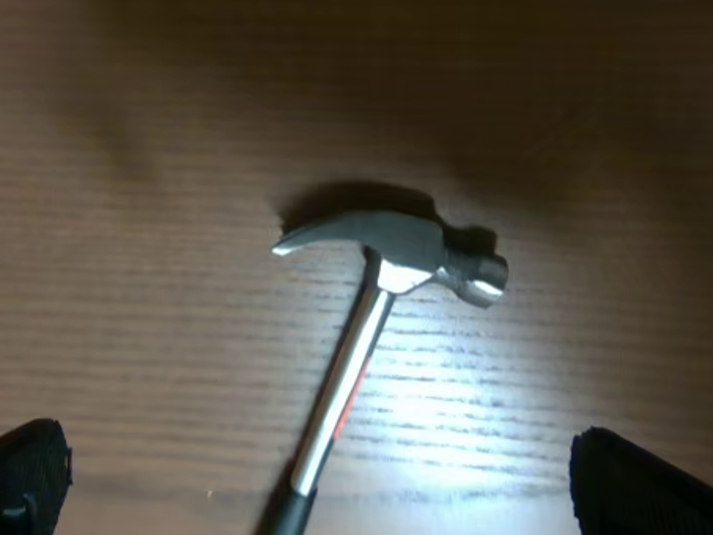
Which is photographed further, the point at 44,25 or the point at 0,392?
the point at 0,392

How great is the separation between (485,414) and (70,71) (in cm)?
17.3

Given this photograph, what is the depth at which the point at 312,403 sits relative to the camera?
17.7 centimetres

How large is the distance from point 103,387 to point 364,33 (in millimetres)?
147

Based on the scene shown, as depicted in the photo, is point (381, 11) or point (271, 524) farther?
point (271, 524)

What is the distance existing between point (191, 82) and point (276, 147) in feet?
0.103

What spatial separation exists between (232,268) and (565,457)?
0.132 m

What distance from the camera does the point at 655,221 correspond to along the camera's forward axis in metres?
0.160

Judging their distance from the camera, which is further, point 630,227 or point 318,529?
point 318,529

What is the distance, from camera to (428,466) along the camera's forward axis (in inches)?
7.23

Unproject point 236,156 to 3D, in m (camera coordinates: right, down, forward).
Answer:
(-0.037, -0.034, 0.154)

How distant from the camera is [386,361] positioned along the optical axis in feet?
0.567

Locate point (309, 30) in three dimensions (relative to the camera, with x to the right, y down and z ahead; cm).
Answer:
(-1.4, -6.8, 14.5)

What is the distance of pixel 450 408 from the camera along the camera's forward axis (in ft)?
0.581

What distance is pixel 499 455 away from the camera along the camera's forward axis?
0.597 ft

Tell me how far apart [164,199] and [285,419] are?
0.086 m

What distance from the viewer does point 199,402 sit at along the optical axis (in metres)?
0.177

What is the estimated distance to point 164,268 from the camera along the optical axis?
16.4cm

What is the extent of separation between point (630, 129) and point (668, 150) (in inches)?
0.51

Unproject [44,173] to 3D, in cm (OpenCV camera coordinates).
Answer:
(-10.0, -3.0, 15.6)

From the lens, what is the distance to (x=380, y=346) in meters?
0.171
